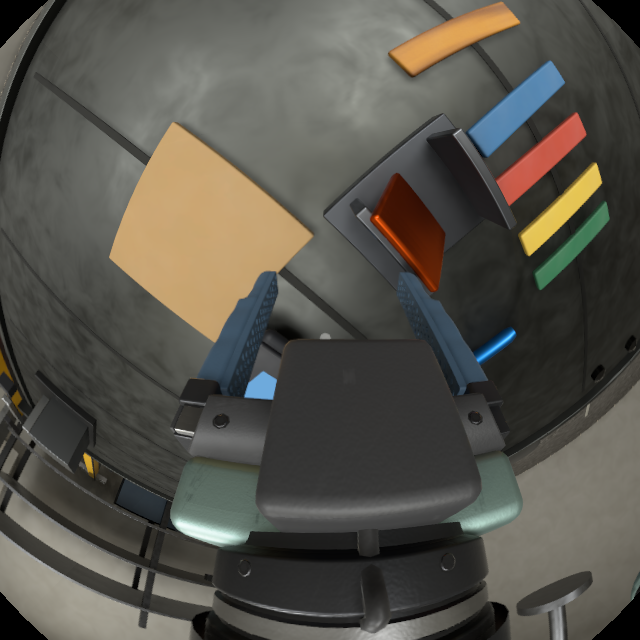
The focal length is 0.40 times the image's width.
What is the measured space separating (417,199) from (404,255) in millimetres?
66

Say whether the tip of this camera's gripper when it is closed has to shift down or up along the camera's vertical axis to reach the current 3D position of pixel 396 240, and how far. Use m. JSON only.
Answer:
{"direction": "up", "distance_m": 0.024}

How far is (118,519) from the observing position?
2046mm

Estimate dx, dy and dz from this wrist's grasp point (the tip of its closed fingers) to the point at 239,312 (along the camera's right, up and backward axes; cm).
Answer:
(-5.1, -2.2, 4.7)

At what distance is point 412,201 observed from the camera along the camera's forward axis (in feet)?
0.561

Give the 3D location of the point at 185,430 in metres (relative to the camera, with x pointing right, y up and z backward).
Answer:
(-0.040, -0.033, -0.063)

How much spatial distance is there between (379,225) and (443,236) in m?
0.087

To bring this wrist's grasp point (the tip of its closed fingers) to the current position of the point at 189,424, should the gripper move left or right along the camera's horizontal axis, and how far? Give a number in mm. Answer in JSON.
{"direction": "left", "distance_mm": 51}

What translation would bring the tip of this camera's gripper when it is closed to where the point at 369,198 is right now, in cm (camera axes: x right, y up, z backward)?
(2.8, 7.2, -1.8)

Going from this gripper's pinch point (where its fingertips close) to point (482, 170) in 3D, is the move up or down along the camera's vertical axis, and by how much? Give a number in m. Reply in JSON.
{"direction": "up", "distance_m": 0.073}

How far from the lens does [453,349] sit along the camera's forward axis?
94 millimetres

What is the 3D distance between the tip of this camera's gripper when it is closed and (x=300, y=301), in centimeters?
10.8

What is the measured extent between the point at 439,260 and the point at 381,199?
6.6 centimetres

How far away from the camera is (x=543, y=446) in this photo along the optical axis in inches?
101.12

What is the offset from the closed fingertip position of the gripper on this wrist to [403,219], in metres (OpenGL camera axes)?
(0.044, 0.042, 0.011)

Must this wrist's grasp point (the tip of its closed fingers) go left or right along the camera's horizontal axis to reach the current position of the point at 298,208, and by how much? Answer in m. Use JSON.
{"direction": "left", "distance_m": 0.032}

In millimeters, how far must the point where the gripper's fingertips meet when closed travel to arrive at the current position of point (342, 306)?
106

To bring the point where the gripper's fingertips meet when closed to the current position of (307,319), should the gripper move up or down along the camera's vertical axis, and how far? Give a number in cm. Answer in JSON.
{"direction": "down", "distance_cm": 2.5}

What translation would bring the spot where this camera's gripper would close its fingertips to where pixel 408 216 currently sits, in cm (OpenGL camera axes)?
(5.0, 4.8, 0.6)

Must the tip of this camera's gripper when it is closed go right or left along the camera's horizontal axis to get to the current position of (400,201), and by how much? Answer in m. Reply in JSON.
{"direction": "right", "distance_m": 0.045}
